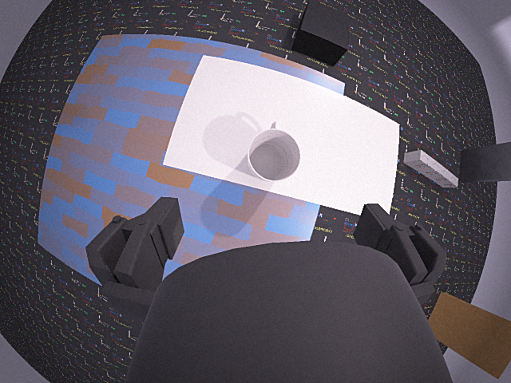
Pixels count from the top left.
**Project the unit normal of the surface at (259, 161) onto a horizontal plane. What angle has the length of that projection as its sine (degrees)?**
0

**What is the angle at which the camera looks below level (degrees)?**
84

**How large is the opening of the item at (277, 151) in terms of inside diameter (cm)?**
9.3

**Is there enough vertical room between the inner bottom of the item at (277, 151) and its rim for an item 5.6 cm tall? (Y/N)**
Y

